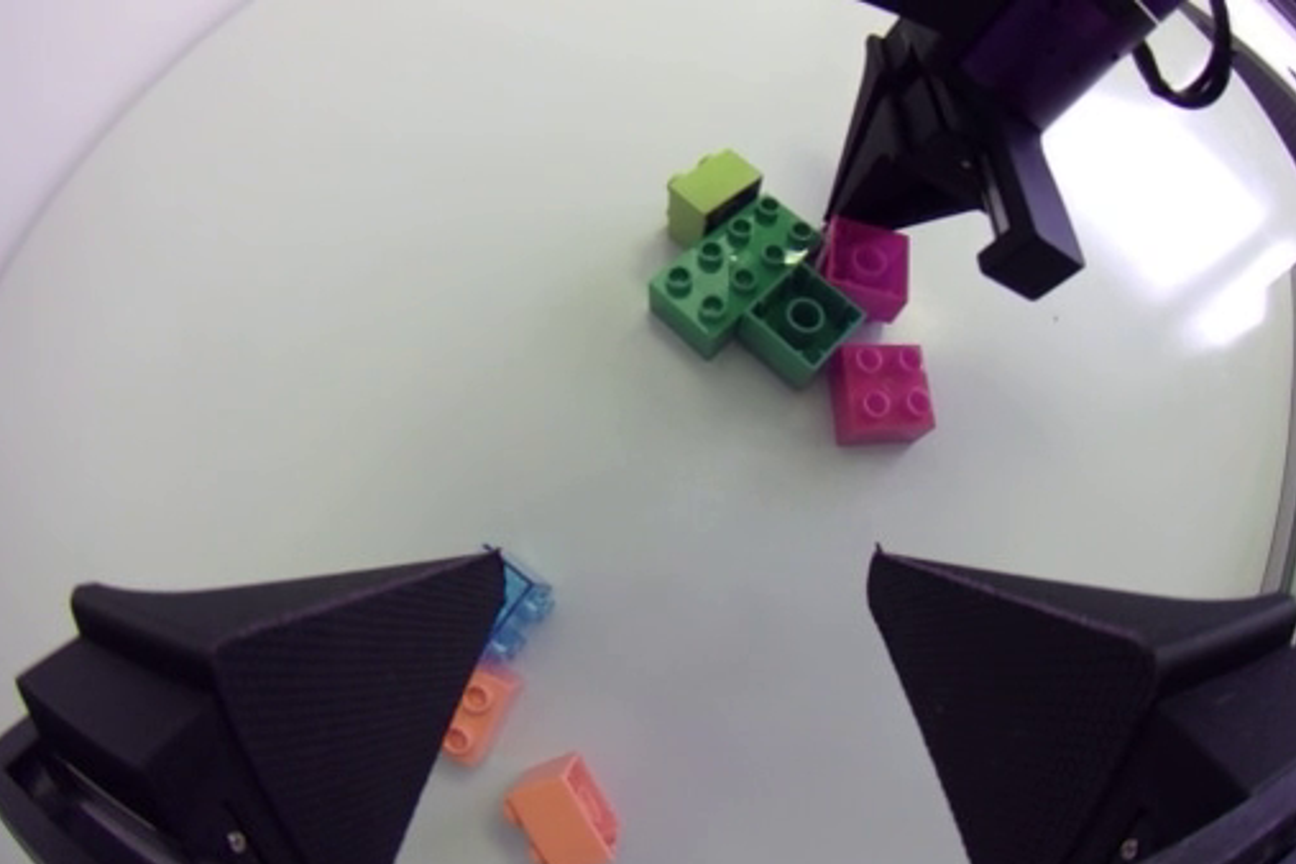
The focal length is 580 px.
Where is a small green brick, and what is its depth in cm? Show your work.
Position in the image: (801, 320)
Opposite edges: (764, 362), (831, 288)
Apparent size = sqrt((831 - 764)^2 + (362 - 288)^2) = 100 px
True size: about 3.7 cm
Distance from the camera = focal length * true size / apparent size = 580 * 3.7 / 100 = 21.5 cm
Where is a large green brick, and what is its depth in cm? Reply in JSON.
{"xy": [711, 285], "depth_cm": 20.0}
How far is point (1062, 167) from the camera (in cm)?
25.9
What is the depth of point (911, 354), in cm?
19.2
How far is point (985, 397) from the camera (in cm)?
21.1
